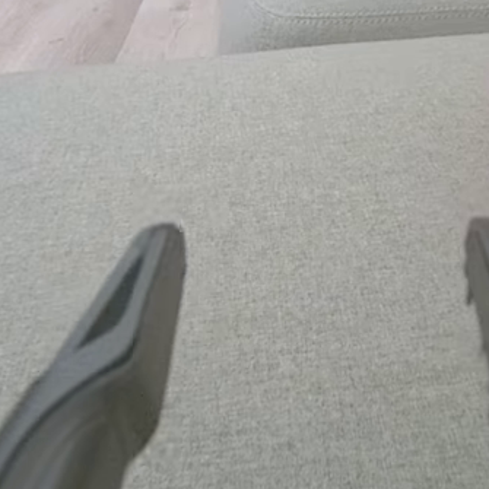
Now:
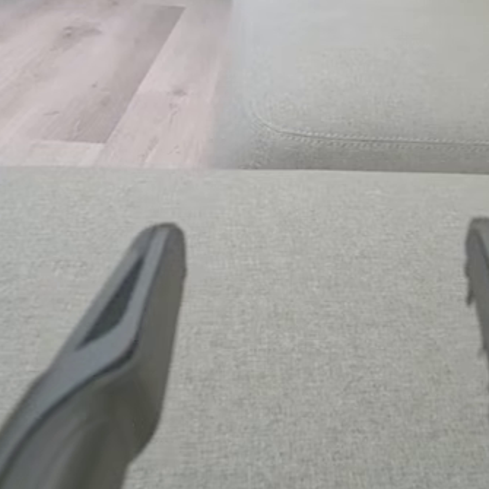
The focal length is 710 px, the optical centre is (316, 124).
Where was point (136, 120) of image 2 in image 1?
[142, 37]
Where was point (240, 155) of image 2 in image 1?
[245, 44]
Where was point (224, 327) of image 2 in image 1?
[240, 191]
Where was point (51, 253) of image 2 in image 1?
[59, 142]
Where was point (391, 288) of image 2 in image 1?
[409, 139]
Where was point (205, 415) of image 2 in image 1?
[228, 271]
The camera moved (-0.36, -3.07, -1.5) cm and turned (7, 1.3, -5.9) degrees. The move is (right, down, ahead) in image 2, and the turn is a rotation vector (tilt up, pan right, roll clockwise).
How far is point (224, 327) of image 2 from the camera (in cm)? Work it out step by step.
In image 1: (240, 191)
Lens distortion: small
Without the rotation = (240, 191) rotated by (-7, -1.3, 5.9) degrees = (211, 271)
Disparity in y = 271 - 327 = -56 px
Pixels from centre = 271 - 124 = 147 px
Depth = (focal length * move down - pixels from centre * move ahead) / disparity = (710 * (-3.07) - 147 * (-1.5)) / (-56) = (-2179.7 - (-220.5)) / (-56) = -1959.2 / (-56) = 35.0 cm
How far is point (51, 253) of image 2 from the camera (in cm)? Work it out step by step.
In image 1: (59, 142)
Lens distortion: small
Without the rotation = (59, 142) rotated by (-7, -1.3, 5.9) degrees = (33, 202)
Disparity in y = 202 - 253 = -51 px
Pixels from centre = 202 - 124 = 78 px
Depth = (focal length * move down - pixels from centre * move ahead) / disparity = (710 * (-3.07) - 78 * (-1.5)) / (-51) = (-2179.7 - (-117)) / (-51) = -2062.7 / (-51) = 40.4 cm
